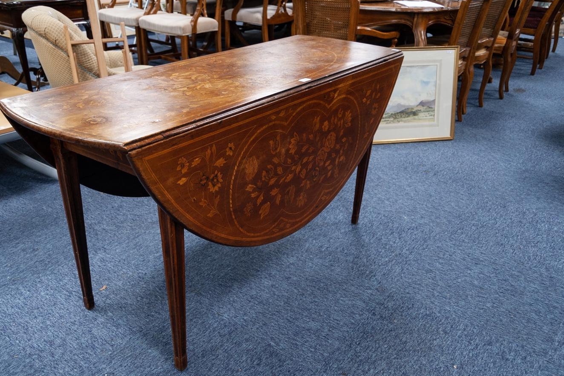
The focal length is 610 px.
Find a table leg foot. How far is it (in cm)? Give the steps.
Location: (74, 215)
Edge pixels: (60, 141), (90, 308)
Span in the image = sqrt((90 - 60)^2 + (308 - 141)^2) = 170 px
Physical span ≈ 66.0 cm
Depth = focal length * physical span / span in the image = 610 * 66.0 / 170 = 236.8 cm
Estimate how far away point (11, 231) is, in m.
3.146
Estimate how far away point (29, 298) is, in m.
2.678
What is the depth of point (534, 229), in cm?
319.4
